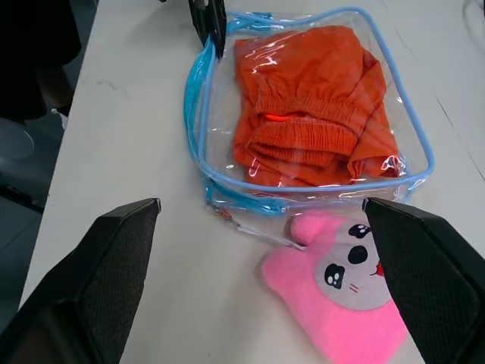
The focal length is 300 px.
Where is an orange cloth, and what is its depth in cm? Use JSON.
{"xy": [314, 124], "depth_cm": 25.5}
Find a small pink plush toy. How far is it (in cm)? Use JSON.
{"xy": [330, 283], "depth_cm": 18.6}
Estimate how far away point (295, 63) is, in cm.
29.9
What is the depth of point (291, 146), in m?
0.247
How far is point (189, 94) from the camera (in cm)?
29.4
